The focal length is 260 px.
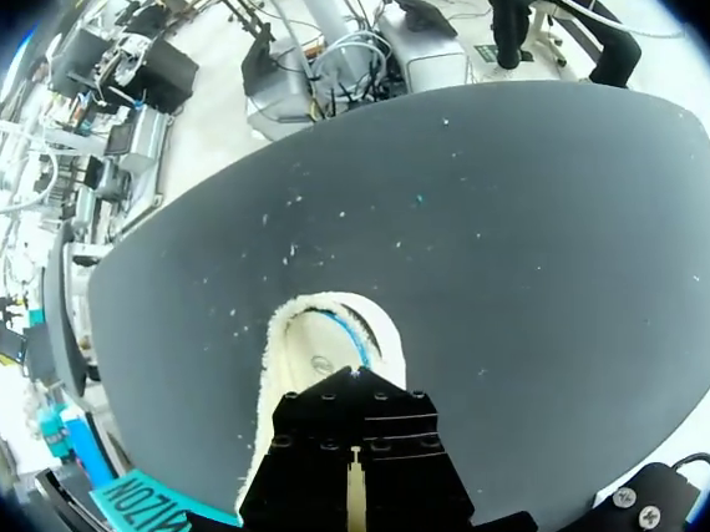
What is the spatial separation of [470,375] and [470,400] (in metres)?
0.02

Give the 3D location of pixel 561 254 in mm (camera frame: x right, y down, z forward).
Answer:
(138, -9, 137)

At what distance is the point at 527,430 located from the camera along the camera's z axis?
0.436 feet

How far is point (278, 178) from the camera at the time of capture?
198 mm

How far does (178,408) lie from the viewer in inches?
8.85

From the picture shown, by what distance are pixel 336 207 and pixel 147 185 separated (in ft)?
6.05

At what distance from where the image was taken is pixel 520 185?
0.15m

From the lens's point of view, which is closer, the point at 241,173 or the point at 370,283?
the point at 370,283

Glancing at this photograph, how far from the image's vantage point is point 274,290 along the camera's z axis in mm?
192

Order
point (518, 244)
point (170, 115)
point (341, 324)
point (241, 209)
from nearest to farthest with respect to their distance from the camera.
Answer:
point (341, 324)
point (518, 244)
point (241, 209)
point (170, 115)

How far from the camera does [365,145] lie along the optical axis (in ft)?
0.59

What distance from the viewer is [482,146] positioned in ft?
0.51

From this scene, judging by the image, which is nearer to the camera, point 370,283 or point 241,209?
point 370,283

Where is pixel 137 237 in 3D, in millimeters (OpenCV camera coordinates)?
(-293, -42, 264)

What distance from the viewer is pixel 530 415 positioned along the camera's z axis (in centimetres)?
13.4

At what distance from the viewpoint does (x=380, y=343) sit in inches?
4.82

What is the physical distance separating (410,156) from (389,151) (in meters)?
0.02

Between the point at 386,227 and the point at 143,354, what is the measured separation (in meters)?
0.34

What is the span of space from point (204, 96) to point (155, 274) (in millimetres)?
1787

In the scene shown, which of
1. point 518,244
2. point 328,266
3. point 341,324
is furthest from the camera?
point 328,266

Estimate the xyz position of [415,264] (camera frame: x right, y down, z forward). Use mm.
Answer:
(38, -1, 165)

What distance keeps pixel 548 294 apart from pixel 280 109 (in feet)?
3.02

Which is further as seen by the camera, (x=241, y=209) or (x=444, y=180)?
(x=241, y=209)
